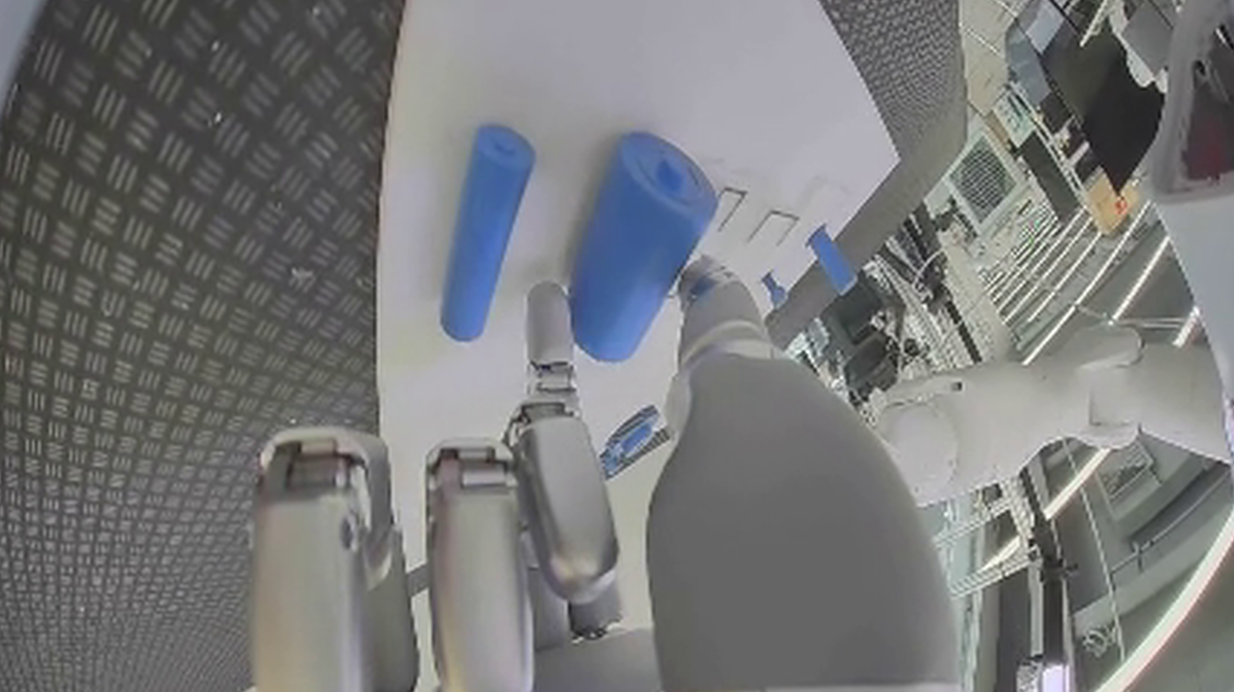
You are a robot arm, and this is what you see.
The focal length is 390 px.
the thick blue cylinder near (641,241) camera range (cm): 11
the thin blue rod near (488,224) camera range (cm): 9
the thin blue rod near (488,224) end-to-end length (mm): 50
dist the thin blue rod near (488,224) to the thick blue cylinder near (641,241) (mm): 44
